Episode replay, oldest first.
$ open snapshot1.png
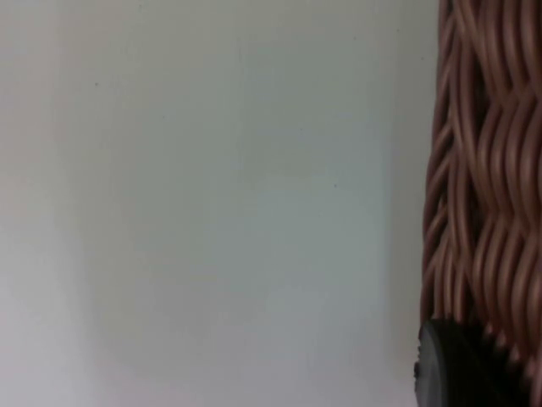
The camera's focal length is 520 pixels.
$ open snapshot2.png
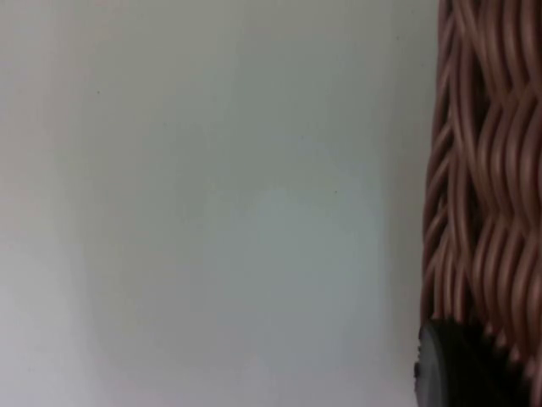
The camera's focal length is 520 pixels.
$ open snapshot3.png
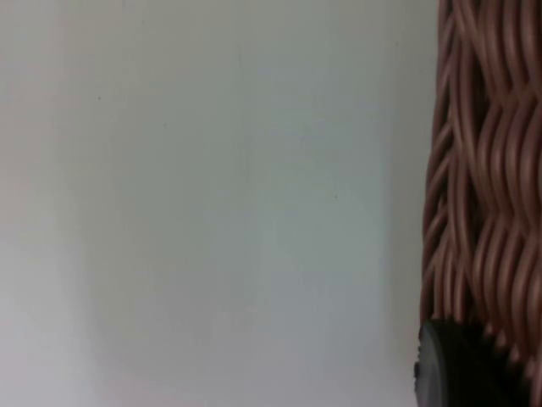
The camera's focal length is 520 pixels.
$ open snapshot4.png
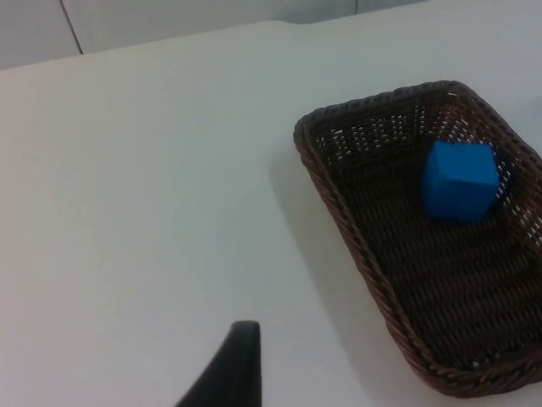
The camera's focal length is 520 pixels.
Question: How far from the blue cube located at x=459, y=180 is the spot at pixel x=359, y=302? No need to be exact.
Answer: 13 centimetres

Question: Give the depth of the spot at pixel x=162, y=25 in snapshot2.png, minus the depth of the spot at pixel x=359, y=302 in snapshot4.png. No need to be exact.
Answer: -23 centimetres

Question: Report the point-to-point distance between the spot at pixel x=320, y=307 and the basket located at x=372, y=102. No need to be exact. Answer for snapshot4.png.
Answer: 21 centimetres

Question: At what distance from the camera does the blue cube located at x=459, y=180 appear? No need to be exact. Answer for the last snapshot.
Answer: 45 centimetres

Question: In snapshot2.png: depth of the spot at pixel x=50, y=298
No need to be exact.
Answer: 23 centimetres

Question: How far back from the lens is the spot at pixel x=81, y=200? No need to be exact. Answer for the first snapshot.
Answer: 23 centimetres

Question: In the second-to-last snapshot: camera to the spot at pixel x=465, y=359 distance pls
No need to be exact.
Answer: 12 centimetres

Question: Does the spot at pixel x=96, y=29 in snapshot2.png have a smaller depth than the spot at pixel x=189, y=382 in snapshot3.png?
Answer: yes

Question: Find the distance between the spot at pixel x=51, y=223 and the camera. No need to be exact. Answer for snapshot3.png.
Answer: 22 centimetres

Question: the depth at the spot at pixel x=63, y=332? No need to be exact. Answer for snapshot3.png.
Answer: 23 centimetres

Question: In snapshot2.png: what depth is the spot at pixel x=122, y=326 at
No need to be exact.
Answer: 24 centimetres

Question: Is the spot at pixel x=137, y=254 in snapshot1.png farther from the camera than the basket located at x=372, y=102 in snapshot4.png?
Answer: no

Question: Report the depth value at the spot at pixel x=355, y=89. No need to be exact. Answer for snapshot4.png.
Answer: 63 centimetres

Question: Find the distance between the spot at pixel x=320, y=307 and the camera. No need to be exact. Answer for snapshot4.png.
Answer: 44 centimetres

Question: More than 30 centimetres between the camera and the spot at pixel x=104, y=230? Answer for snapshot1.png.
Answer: no

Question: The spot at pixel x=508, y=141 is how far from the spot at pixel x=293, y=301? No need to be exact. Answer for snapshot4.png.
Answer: 24 centimetres

